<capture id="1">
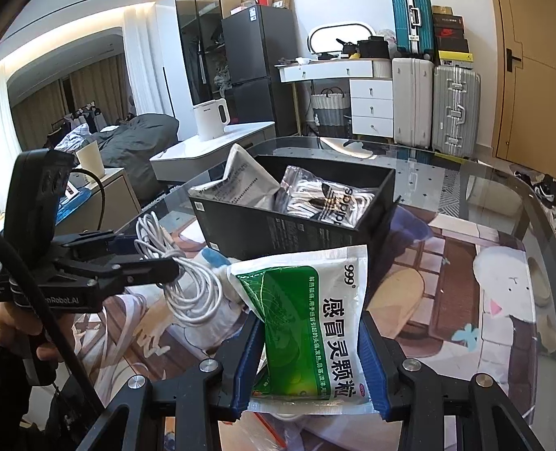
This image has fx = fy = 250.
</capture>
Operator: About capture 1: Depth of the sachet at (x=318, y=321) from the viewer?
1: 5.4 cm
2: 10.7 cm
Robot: 2
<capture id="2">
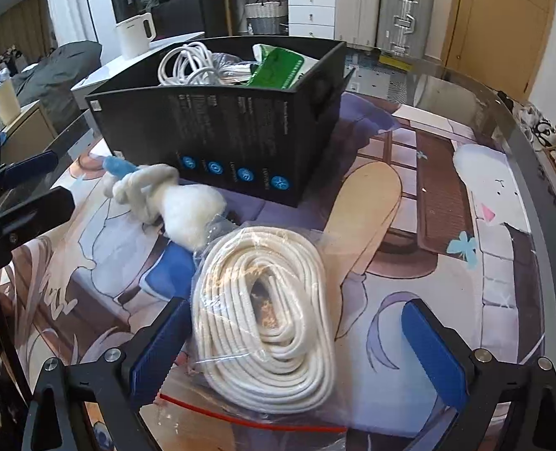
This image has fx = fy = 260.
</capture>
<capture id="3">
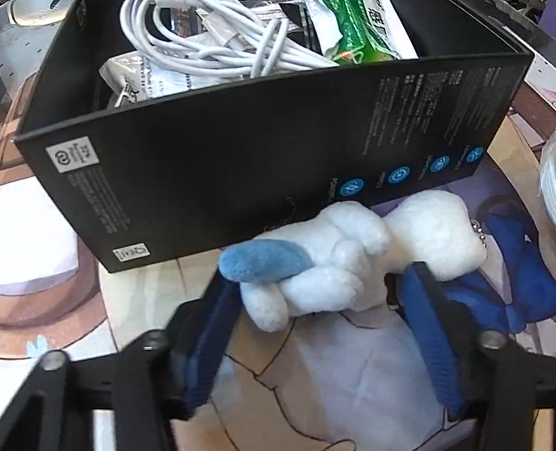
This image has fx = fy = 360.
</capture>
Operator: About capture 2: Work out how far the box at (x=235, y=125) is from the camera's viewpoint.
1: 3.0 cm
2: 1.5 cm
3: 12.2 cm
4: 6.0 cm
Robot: 3
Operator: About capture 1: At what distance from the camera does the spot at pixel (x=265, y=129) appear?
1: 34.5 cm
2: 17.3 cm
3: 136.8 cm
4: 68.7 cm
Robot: 3
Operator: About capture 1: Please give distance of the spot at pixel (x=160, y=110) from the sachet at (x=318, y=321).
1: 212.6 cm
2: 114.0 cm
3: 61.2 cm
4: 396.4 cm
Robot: 4
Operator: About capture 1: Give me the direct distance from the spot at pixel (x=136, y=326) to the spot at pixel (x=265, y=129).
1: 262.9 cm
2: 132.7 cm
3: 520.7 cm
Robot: 2
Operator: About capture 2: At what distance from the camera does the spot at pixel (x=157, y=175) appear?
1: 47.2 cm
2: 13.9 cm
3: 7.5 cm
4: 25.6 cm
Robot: 2
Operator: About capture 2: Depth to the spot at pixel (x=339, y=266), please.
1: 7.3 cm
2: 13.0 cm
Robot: 2
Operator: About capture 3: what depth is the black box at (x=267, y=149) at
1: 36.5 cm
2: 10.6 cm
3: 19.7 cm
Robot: 2
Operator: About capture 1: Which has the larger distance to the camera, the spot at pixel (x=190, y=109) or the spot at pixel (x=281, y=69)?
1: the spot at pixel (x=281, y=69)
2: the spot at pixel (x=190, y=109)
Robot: 2
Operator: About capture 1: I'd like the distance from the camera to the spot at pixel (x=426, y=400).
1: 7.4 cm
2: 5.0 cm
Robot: 2
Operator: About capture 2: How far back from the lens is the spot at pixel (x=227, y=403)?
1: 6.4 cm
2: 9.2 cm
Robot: 2
